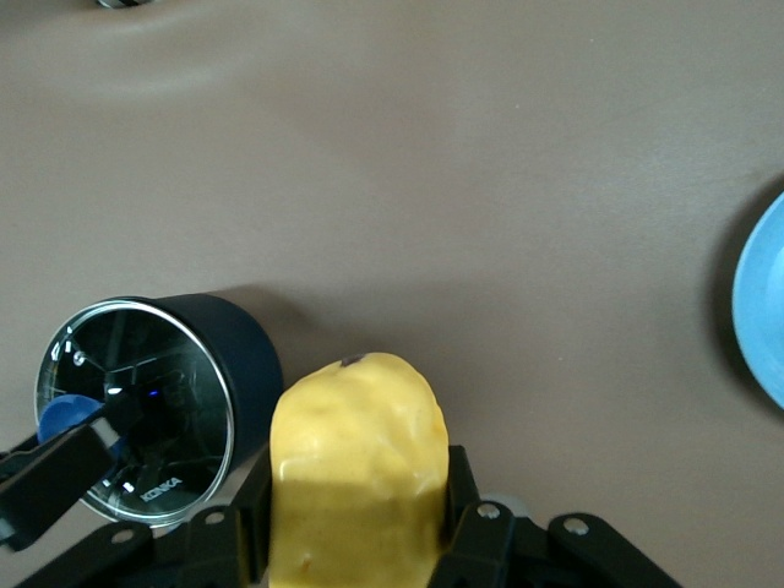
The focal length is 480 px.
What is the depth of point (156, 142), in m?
0.416
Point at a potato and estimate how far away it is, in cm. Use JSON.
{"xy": [355, 484], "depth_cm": 12.1}
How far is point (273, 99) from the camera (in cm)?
38.6
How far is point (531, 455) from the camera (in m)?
0.365
